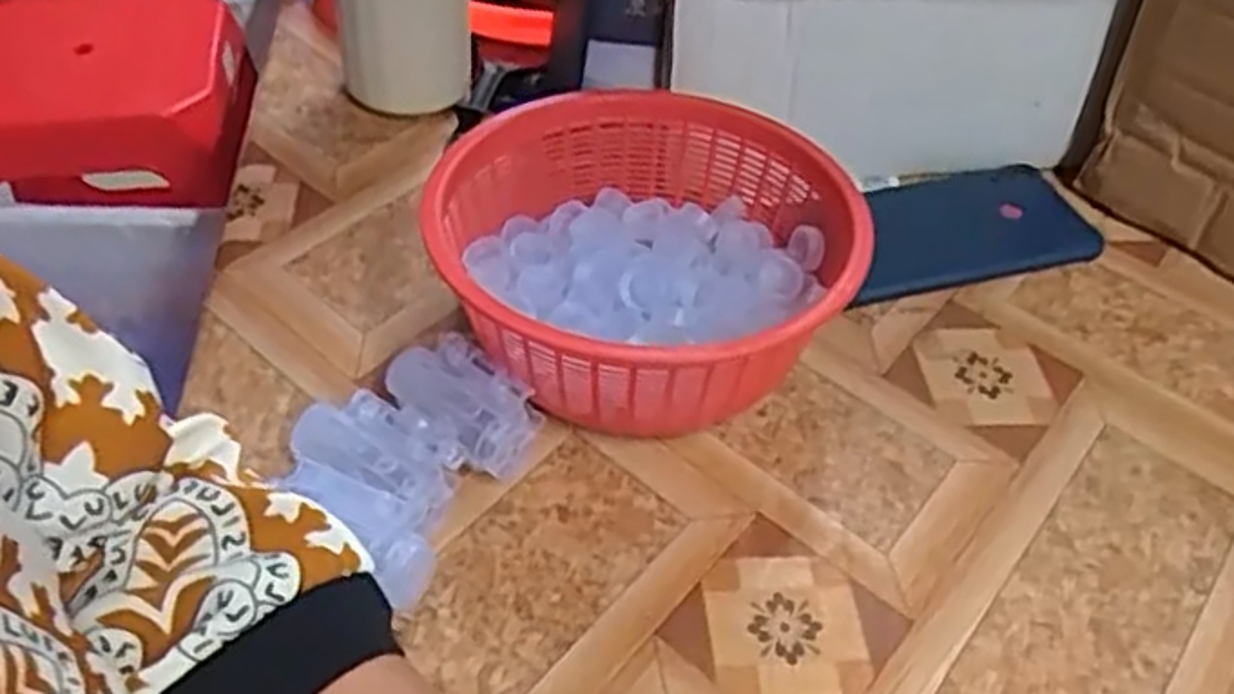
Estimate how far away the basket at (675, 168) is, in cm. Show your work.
Edges: (421, 241), (873, 241)
Physical span ≈ 20.0 cm
Span in the image = 873 - 421 = 452 px
Focal length ≈ 1110 px
Depth = focal length * physical span / span in the image = 1110 * 20.0 / 452 = 49.1 cm
